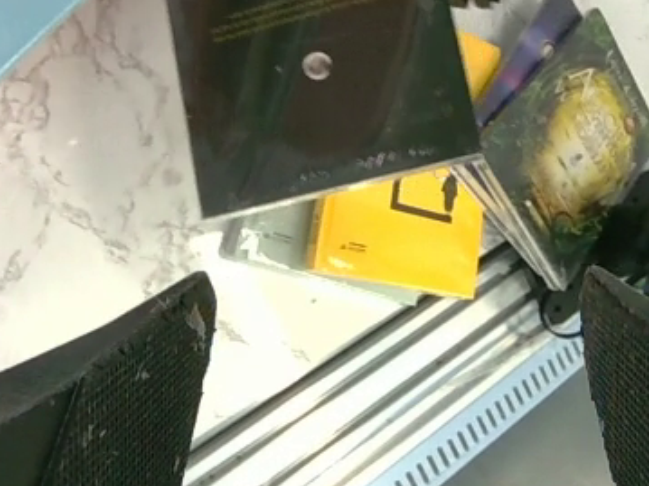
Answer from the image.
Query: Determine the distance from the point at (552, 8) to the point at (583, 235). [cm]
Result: Estimated: 20.4 centimeters.
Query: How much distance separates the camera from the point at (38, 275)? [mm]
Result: 474 millimeters from the camera.
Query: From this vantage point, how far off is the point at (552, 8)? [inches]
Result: About 23.6 inches from the camera.
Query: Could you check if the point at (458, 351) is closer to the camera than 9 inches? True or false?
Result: False
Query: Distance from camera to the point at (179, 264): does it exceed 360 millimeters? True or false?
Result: True
